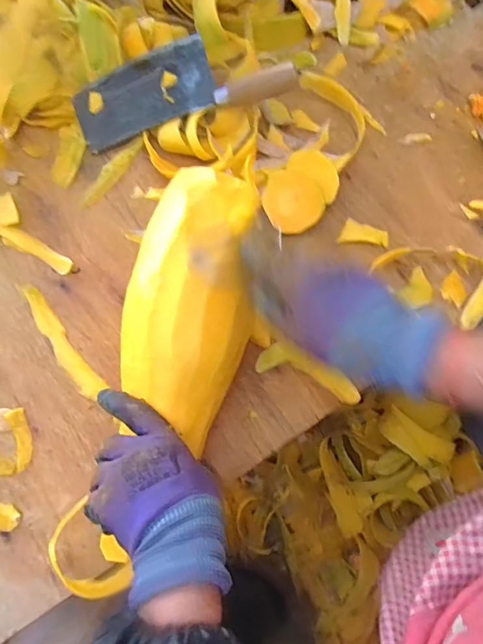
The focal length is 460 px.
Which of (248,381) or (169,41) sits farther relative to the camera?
(169,41)

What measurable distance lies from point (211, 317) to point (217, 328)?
0.012 meters

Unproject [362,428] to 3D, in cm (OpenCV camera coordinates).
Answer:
(17.1, 15.0, 64.8)

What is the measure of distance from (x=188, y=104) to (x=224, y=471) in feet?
1.380

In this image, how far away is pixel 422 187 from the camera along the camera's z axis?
553mm

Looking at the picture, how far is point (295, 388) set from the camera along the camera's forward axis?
468mm

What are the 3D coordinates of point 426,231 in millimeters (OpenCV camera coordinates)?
(214, -105, 531)

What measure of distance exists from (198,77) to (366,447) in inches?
20.82

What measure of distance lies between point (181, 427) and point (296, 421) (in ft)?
0.429

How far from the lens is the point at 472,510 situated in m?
0.482

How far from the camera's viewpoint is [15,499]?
43.1 cm

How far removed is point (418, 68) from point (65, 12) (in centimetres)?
46.0

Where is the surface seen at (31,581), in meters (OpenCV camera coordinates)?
(-0.189, 0.234, 0.413)

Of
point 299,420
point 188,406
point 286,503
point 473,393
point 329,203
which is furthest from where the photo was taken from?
point 286,503

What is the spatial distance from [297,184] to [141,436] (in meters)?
0.316

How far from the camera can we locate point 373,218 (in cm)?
53.9

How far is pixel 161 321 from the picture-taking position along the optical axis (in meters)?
0.384

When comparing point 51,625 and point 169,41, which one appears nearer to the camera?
point 51,625

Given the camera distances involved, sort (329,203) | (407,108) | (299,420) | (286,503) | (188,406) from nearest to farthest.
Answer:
(188,406), (299,420), (329,203), (407,108), (286,503)

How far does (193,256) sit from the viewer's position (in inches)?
14.64

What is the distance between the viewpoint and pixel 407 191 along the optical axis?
21.76 inches

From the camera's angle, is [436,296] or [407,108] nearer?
[436,296]

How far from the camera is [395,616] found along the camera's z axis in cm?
40.6
